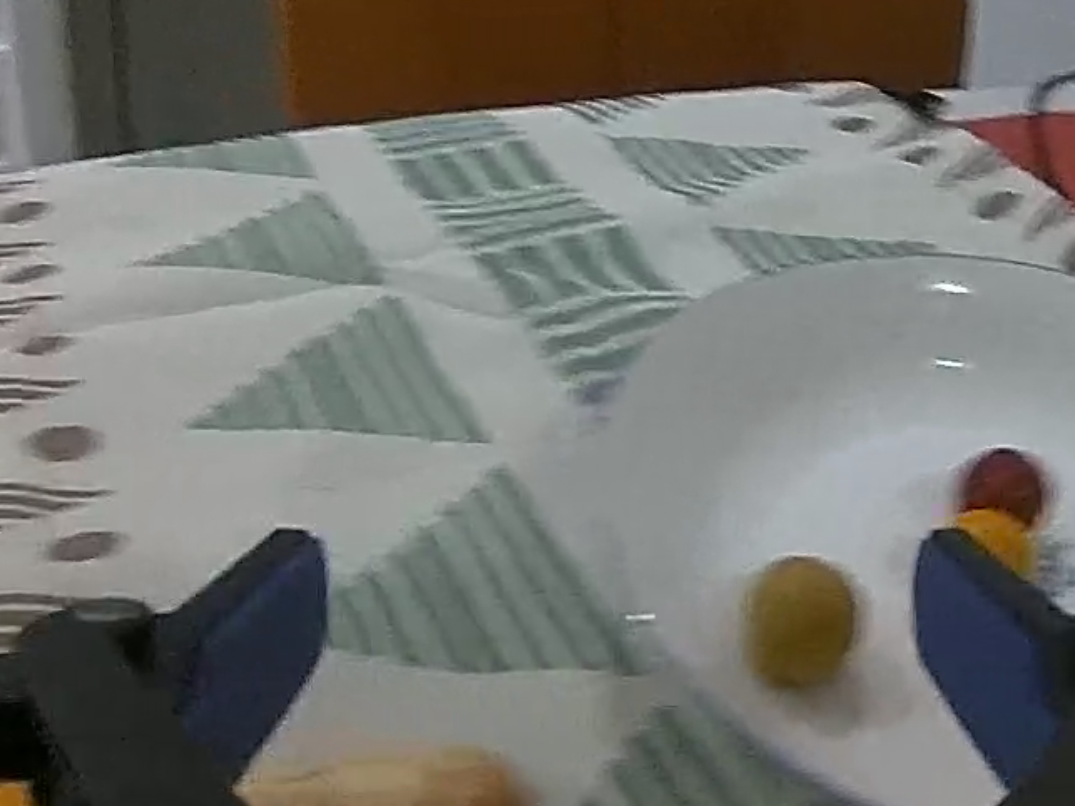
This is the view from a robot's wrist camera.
Operator: Who's closer to the camera, the white plate at pixel x=808, y=410 or the yellow fruit at pixel x=799, y=599?
Robot: yellow fruit
